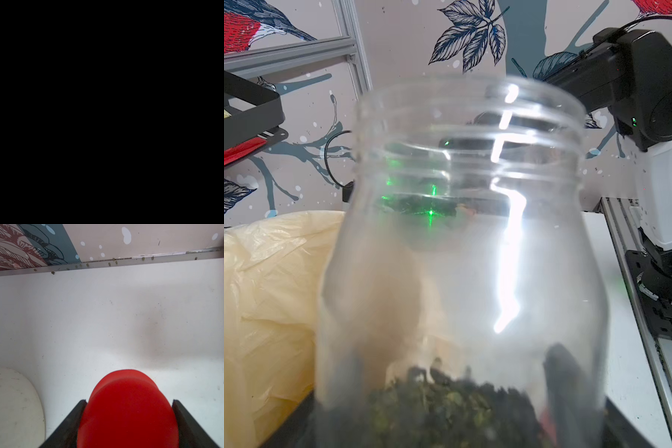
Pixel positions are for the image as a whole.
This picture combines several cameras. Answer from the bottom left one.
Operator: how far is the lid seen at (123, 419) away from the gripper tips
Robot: The lid seen at (123, 419) is located 2 cm from the end effector's fingertips.
